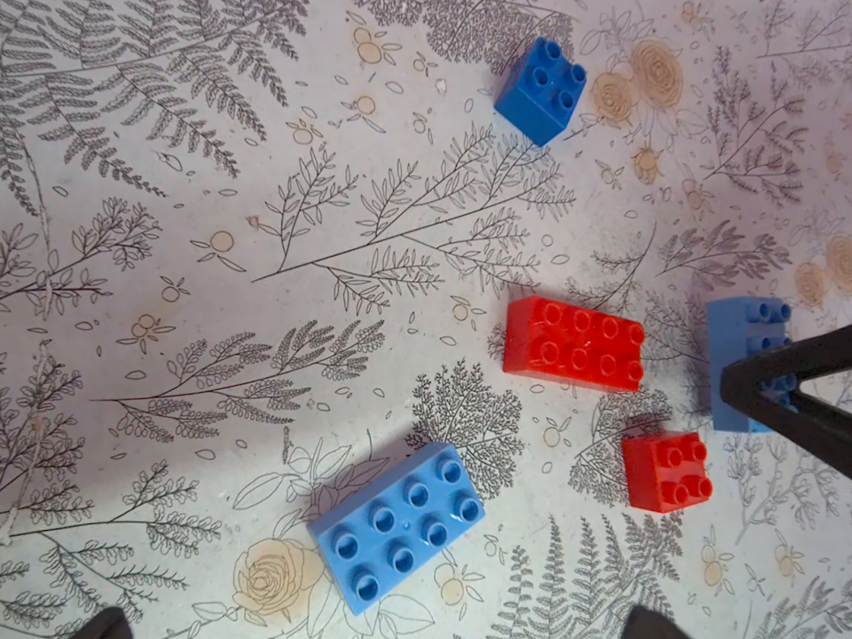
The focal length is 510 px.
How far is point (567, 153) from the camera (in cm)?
26.9
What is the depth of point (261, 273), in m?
0.207
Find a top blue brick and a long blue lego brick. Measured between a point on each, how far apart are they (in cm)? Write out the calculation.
Top blue brick: at (540, 96), depth ≈ 24.2 cm
Long blue lego brick: at (413, 512), depth ≈ 19.8 cm
Gap in the image plane ≈ 18.2 cm
Depth gap = 24.2 − 19.8 = 4.4 cm
Straight-line distance = √(gap in the image plane² + depth gap²) = √(18.2² + 4.4²) = 18.7 cm
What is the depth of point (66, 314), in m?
0.181
